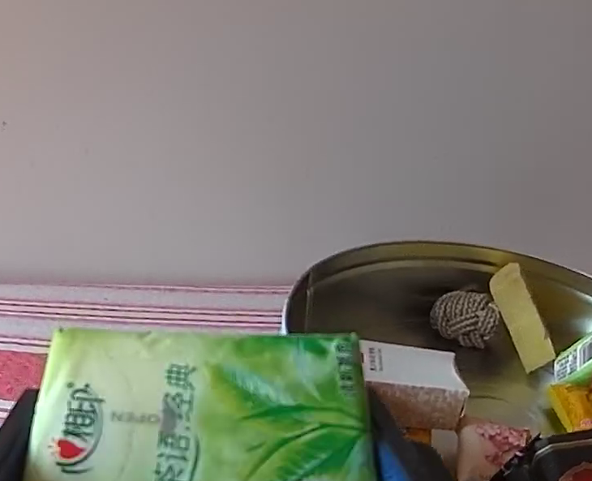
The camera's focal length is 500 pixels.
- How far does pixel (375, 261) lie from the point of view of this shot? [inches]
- Maybe 12.6in.
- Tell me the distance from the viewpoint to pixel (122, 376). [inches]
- Its depth is about 3.8in.
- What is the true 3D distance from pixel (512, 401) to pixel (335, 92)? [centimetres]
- Looks like 25.0cm.
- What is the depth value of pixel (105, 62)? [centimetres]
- About 33.1cm from the camera.
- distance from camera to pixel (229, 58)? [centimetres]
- It's roughly 34.6cm from the lens.
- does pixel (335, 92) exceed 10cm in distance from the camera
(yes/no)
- yes
